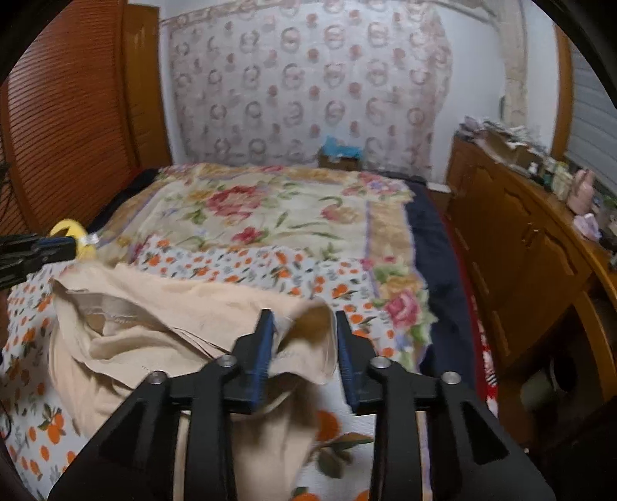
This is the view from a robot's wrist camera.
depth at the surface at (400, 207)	93.6 cm
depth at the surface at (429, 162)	162.3 cm
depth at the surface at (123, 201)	92.4 cm
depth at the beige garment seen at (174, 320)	16.2 cm
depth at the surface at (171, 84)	149.6 cm
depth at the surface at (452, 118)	136.4 cm
